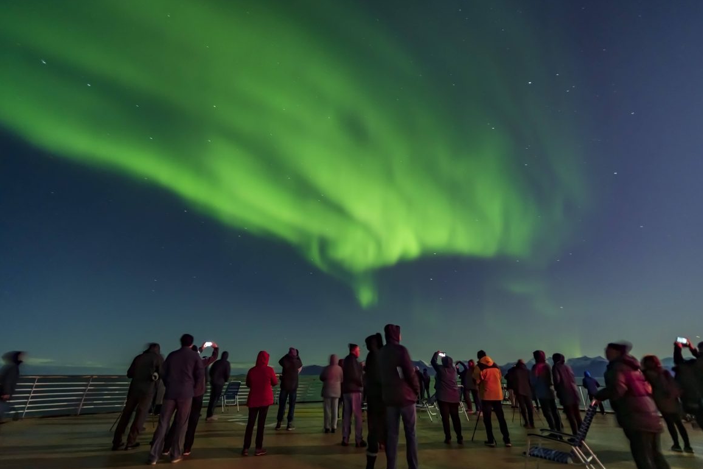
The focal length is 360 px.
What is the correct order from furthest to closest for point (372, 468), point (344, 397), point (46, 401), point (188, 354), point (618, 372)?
point (46, 401), point (344, 397), point (188, 354), point (372, 468), point (618, 372)

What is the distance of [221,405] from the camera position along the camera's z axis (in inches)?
670

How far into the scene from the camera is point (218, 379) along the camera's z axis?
10.6 metres

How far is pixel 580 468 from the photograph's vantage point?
5377 millimetres

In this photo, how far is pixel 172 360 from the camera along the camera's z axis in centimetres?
596

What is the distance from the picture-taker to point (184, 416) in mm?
5872

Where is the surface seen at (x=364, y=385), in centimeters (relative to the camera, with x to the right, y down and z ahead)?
(23, 255, 605)

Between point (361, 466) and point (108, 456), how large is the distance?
423 cm

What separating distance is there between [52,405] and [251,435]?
873 centimetres

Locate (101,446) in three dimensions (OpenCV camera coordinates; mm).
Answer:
(-4713, 4040, 6902)

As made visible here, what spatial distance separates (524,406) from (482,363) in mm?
6059

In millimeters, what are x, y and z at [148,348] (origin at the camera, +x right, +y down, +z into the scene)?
(-3970, 2269, 7145)

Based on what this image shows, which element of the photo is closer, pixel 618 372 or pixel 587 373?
pixel 618 372

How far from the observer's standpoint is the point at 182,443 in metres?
6.18

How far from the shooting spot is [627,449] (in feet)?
23.0

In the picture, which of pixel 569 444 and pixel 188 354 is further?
pixel 188 354

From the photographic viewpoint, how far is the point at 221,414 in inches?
515

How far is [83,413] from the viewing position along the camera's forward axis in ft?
40.5

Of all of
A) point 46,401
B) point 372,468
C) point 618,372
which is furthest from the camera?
point 46,401

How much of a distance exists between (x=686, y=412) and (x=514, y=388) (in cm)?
372

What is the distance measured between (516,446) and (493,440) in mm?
446

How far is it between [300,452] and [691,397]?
6.85 m

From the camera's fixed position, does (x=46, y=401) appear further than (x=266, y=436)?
Yes
